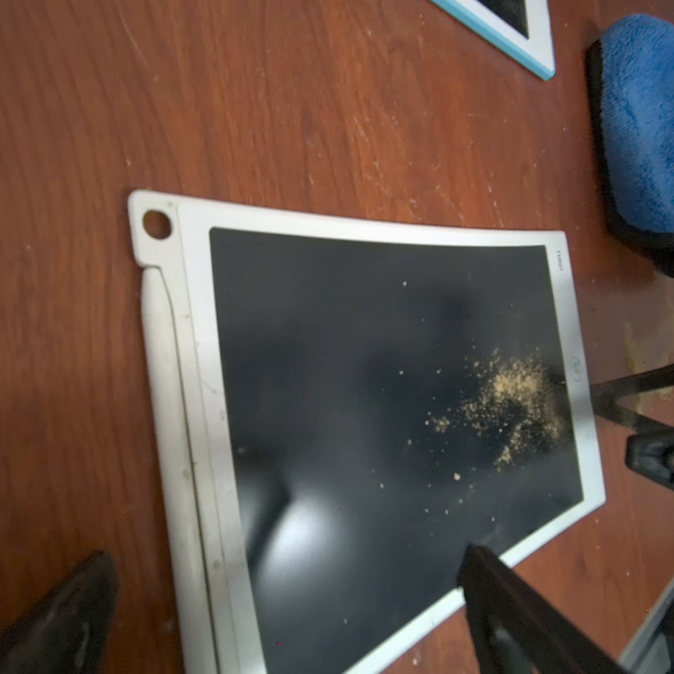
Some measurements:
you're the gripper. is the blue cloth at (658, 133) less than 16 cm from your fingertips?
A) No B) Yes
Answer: A
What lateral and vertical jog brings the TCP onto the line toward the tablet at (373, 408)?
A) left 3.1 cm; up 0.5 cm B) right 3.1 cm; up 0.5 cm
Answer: B
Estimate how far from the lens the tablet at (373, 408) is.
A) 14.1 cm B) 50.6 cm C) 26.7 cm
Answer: A
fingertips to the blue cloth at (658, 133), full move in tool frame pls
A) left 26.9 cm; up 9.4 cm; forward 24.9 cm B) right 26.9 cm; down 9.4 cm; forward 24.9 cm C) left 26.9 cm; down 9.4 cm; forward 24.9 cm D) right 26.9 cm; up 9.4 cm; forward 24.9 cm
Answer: D
